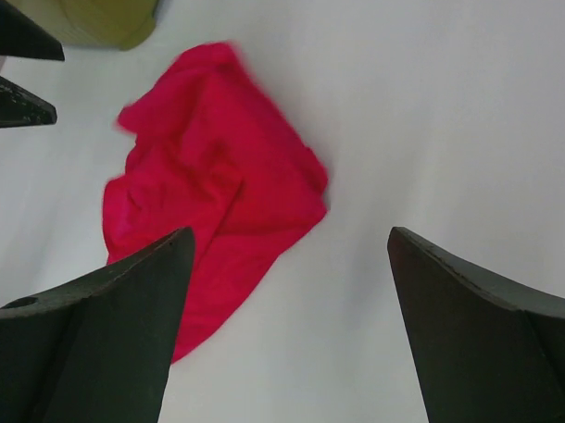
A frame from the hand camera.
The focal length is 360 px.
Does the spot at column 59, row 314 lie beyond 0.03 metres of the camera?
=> Yes.
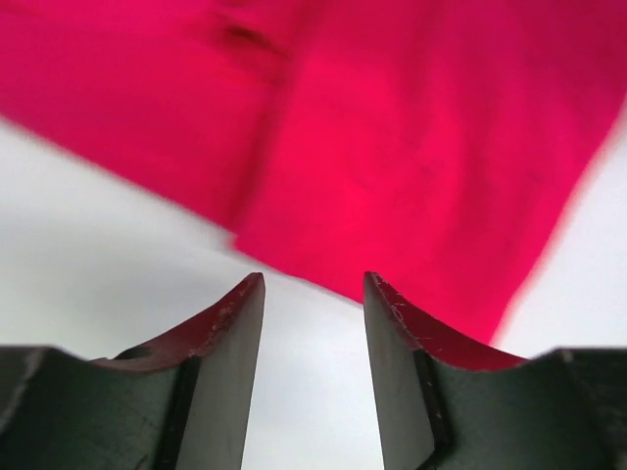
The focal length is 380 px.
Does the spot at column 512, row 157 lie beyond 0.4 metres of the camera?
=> No.
